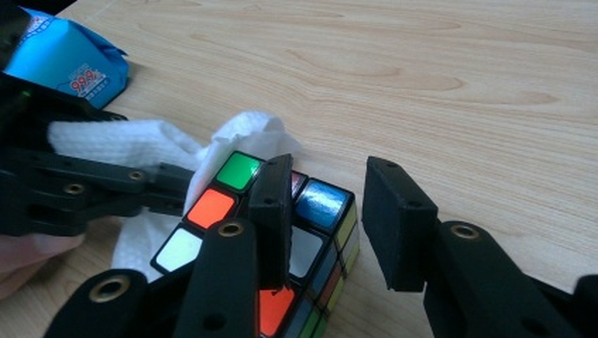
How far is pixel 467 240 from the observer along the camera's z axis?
2.65 inches

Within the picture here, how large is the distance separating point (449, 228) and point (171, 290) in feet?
0.21

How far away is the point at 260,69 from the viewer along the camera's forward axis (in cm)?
25.4

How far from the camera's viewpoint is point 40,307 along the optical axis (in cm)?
17.1

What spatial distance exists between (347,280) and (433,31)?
201 millimetres

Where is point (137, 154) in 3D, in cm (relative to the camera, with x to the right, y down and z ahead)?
(-7.0, -0.6, 13.4)

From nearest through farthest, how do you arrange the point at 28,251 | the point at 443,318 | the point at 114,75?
the point at 443,318 → the point at 28,251 → the point at 114,75

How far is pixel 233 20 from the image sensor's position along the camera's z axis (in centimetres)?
31.2

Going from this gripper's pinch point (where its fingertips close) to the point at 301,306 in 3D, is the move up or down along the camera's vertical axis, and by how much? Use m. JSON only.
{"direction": "down", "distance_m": 0.032}

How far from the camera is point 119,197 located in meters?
0.13

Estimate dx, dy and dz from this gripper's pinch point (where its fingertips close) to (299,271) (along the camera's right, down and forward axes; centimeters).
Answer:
(-0.8, 2.3, -2.6)

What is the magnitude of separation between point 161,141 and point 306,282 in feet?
0.30

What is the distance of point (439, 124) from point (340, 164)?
0.07 meters

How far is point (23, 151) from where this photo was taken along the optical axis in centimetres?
11.7

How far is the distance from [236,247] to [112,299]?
0.02 metres

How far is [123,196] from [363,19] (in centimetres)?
23.6

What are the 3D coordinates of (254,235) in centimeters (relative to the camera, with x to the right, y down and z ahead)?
(-1.0, 1.5, 6.9)

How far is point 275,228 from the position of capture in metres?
0.07

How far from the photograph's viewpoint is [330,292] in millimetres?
109

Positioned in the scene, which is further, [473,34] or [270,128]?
[473,34]

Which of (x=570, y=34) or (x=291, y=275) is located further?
(x=570, y=34)

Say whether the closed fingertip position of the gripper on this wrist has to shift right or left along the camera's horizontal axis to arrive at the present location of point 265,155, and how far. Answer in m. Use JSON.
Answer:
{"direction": "left", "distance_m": 0.025}

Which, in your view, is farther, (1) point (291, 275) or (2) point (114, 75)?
(2) point (114, 75)

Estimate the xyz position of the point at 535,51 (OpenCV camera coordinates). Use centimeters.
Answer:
(15.8, -7.8, 20.2)

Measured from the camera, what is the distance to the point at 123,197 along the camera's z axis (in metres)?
0.13

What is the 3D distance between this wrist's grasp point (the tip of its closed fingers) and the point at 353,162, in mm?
75

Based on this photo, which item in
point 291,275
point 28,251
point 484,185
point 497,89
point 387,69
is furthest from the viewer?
point 387,69
